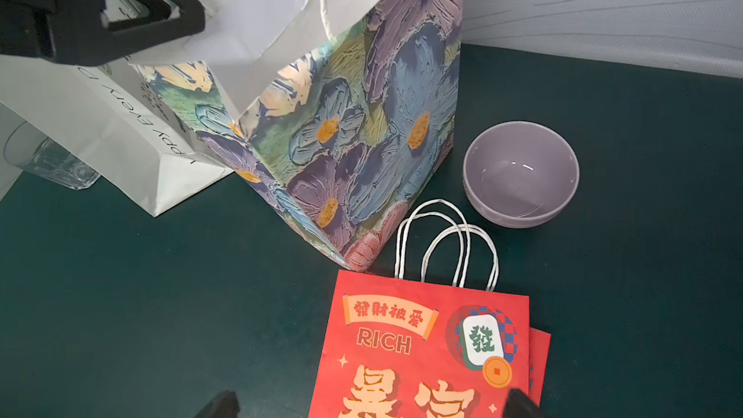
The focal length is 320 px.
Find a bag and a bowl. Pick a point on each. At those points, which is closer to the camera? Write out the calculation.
Bag: at (340, 139), depth ≈ 23.1 cm
Bowl: at (521, 167), depth ≈ 39.3 cm
Depths: 23.1 < 39.3
Closer to the camera: bag
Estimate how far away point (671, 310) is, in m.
0.326
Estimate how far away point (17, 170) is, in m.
0.603
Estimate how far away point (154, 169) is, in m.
0.465
